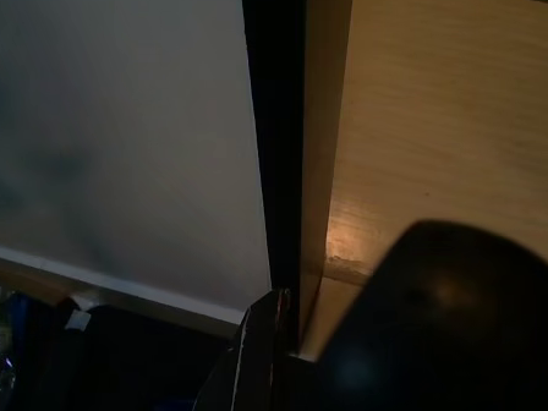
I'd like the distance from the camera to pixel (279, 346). about 0.098m
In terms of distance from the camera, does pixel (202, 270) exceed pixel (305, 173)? yes
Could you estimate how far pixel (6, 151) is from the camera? about 0.427m
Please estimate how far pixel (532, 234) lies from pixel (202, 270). about 0.556m
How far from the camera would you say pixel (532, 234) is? about 0.785m
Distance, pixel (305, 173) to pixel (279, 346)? about 0.256m
